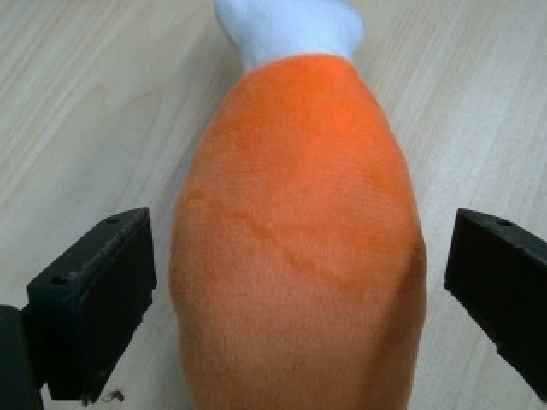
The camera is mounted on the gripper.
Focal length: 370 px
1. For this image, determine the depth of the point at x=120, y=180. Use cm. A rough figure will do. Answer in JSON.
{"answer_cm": 14}
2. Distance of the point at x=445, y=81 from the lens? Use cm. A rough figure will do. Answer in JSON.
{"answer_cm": 15}
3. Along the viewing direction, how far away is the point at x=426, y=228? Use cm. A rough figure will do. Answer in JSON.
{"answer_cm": 14}
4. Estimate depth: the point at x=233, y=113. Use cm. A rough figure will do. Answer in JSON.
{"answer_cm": 11}
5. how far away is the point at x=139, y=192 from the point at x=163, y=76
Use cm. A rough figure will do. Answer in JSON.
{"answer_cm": 5}
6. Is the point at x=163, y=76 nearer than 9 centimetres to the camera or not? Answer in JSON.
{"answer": false}
